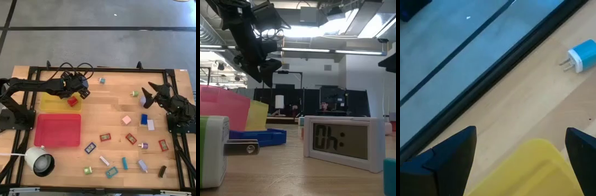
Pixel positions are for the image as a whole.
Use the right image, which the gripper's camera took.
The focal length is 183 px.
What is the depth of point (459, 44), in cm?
167.3
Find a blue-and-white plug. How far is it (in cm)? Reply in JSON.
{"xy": [583, 54], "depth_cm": 23.3}
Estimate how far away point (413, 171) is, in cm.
5.7
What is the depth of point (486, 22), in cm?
167.2
